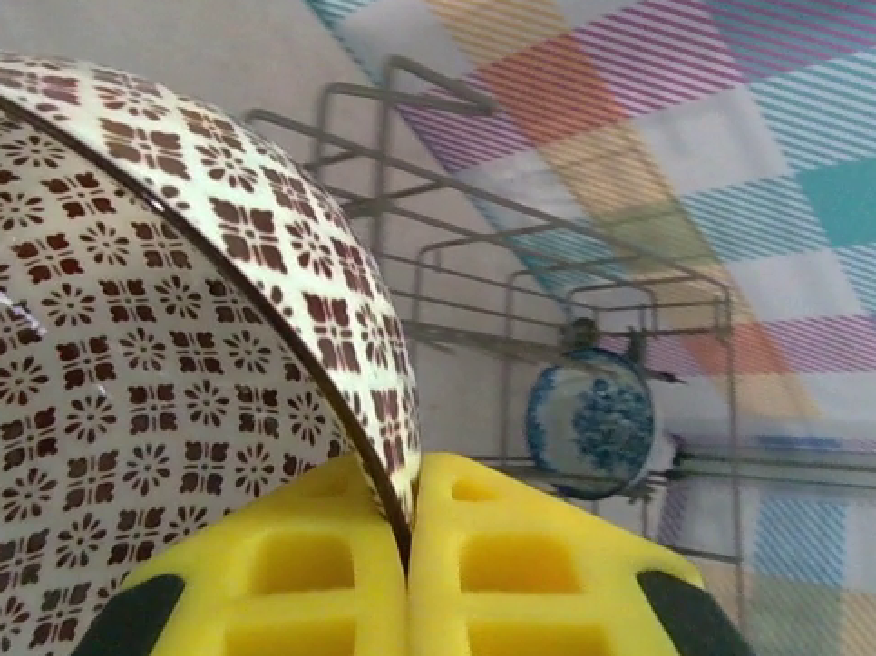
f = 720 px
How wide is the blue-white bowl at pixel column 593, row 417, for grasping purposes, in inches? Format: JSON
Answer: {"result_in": 4.2}
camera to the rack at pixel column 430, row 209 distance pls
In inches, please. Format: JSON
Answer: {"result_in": 24.2}
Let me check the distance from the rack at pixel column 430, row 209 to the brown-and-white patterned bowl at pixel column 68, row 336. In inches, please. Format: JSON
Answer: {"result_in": 19.1}
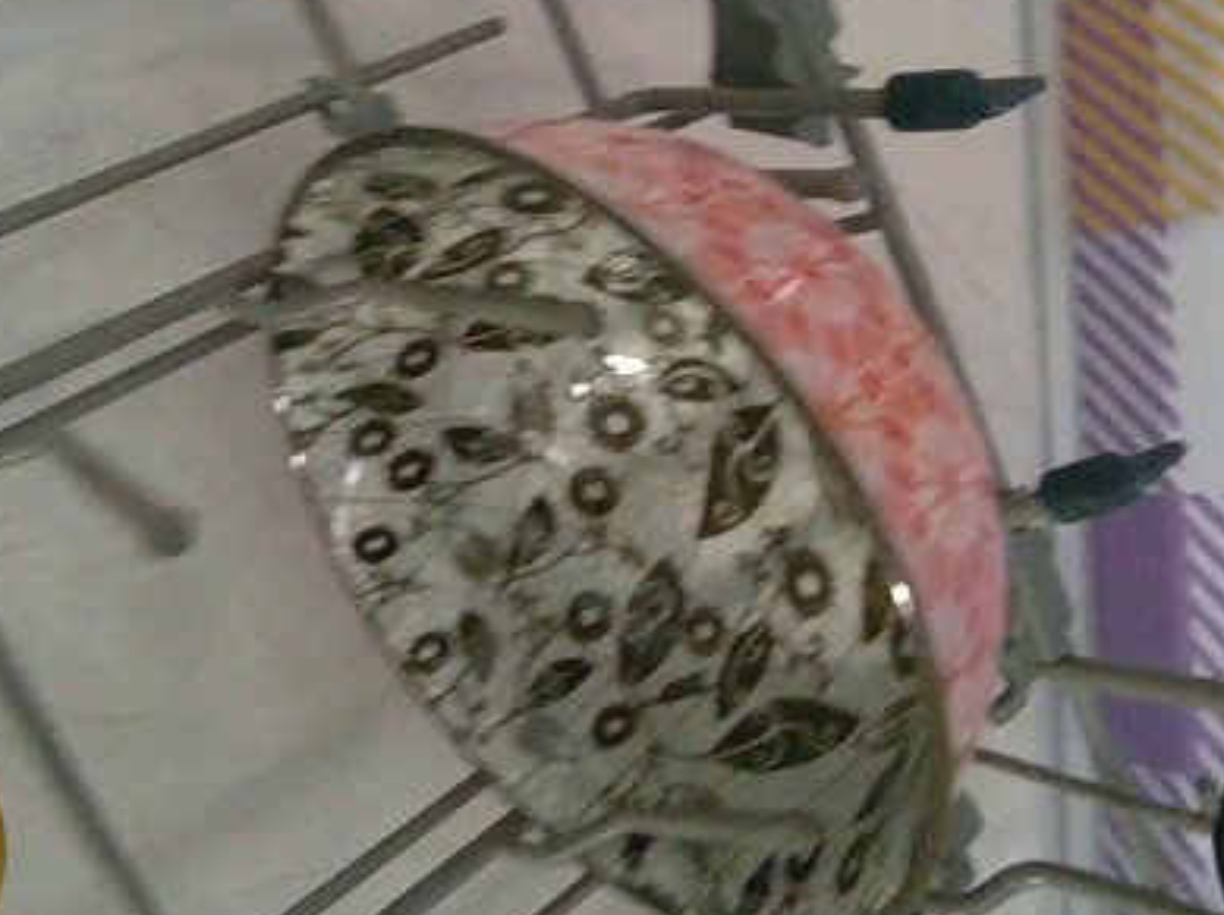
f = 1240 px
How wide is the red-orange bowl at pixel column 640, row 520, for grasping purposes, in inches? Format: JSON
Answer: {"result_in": 3.9}
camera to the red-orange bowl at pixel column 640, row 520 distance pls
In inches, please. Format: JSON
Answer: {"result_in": 8.2}
